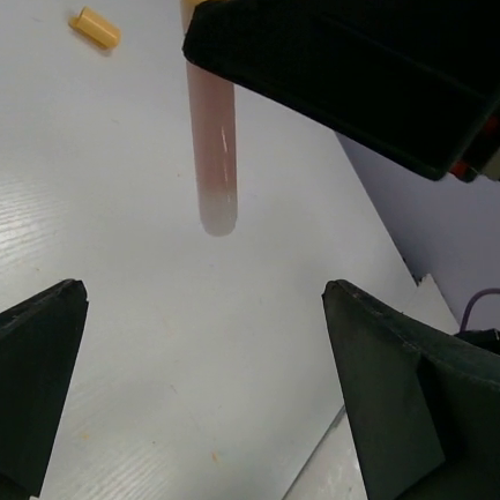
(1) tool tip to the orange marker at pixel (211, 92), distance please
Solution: 6.1 cm
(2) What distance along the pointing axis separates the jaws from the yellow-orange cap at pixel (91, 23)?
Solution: 32.6 cm
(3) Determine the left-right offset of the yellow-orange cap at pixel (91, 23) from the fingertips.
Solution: left: 11.1 cm
